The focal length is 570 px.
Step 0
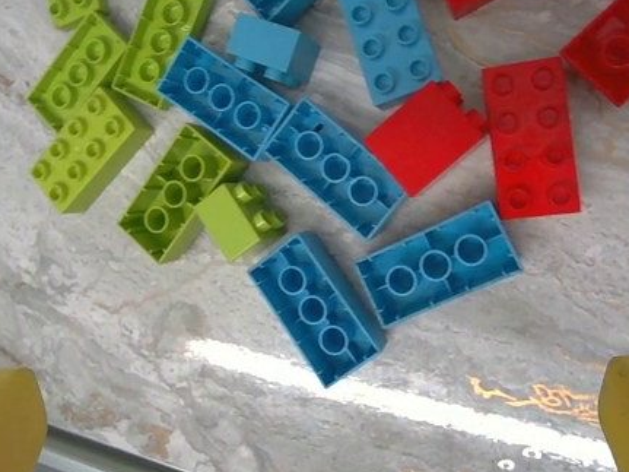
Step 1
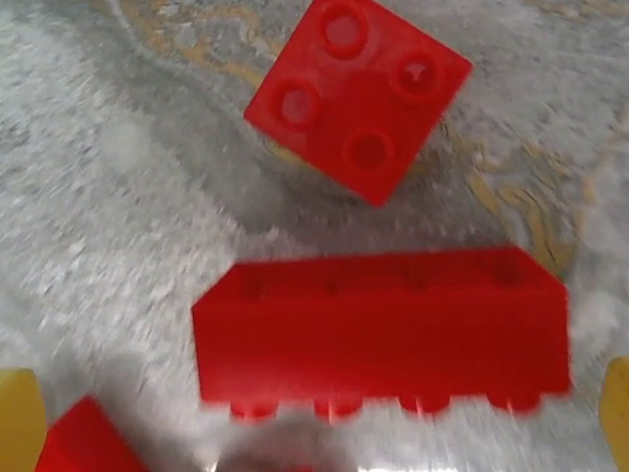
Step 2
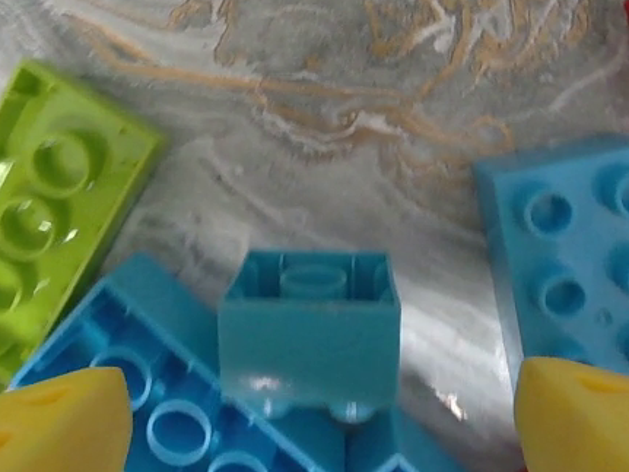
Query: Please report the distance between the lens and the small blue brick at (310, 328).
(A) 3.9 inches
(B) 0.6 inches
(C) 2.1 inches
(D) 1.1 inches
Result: (A) 3.9 inches
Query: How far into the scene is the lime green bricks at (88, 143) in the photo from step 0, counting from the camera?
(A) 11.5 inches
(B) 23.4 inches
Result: (A) 11.5 inches
